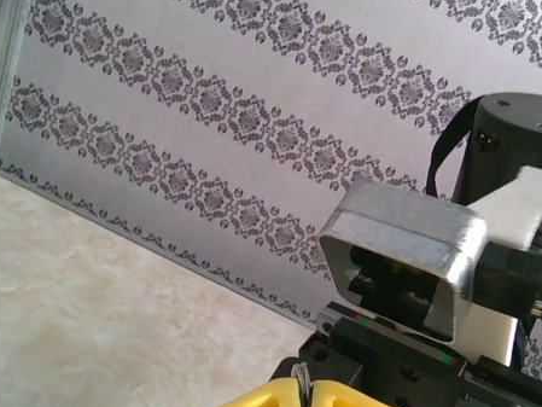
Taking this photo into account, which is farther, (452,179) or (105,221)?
(105,221)

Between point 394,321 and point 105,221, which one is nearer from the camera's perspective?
point 394,321

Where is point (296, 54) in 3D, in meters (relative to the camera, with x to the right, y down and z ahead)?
(0.034, -0.194, 0.635)

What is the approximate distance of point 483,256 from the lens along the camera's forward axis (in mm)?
118

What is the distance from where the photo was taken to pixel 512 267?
0.11 metres

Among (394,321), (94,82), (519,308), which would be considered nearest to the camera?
(519,308)

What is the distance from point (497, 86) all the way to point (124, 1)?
0.50 metres

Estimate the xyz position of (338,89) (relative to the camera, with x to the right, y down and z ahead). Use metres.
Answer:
(0.091, -0.151, 0.639)

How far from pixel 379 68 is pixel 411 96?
0.06m

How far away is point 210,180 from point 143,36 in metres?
0.21

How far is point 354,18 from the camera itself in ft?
1.99

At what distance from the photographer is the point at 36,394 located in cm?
40.5

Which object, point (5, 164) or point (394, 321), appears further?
point (5, 164)

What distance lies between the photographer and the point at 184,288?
62.3 cm

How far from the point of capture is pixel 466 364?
6.23 inches

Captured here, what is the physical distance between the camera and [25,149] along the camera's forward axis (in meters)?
0.75

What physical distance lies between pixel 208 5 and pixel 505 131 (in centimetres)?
53.9

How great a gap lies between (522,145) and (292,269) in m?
0.58

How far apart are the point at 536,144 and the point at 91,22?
646mm

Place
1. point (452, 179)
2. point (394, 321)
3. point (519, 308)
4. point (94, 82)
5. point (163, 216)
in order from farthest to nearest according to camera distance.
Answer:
point (163, 216), point (94, 82), point (452, 179), point (394, 321), point (519, 308)

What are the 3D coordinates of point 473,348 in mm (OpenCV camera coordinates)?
(71, 51, 159)

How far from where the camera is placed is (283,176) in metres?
0.69

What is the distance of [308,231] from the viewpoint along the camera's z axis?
0.71 m
